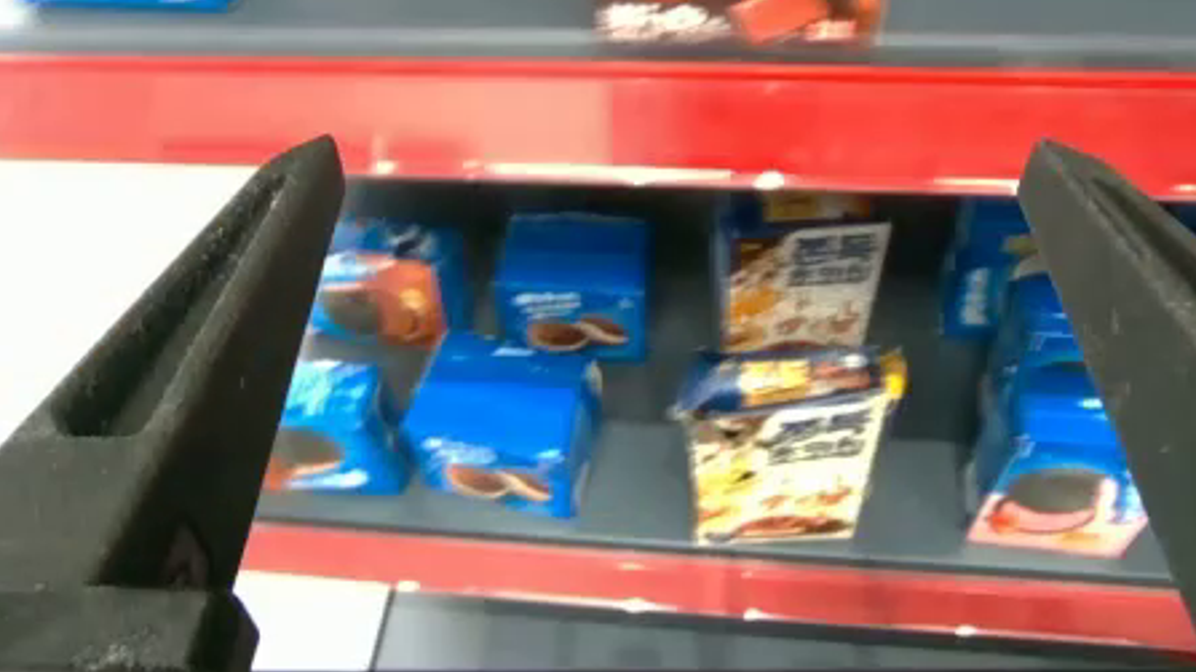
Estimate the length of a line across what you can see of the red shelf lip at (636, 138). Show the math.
Physical size ≈ 4.2 cm
Opposite edges: (635, 183), (638, 62)
Apparent size = √((638 - 635)² + (183 - 62)²) = 121 px
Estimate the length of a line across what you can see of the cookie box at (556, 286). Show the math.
Physical size ≈ 10.5 cm
Opposite edges: (493, 285), (646, 289)
Apparent size = √((646 - 493)² + (289 - 285)²) = 153 px
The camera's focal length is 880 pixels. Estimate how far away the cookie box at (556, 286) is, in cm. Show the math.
Distance = focal length · physical size / apparent size = 880 · 10.5 / 153 = 60.4 cm
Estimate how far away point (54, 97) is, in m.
0.312
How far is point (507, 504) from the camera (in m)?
0.581
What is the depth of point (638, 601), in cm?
57.6
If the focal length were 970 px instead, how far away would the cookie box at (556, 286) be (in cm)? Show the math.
Distance = focal length · physical size / apparent size = 970 · 10.5 / 153 = 66.6 cm
